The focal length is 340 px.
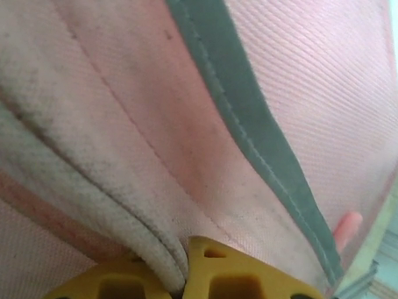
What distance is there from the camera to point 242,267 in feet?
0.249

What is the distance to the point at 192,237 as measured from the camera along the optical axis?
0.300 ft

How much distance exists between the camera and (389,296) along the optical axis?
2.421ft

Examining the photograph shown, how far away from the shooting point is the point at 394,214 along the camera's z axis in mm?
730

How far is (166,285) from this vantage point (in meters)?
0.069

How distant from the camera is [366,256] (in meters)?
0.638

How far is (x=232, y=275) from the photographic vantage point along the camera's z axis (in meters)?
0.074

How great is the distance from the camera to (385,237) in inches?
29.24

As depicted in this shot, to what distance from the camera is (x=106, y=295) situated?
7.1 centimetres
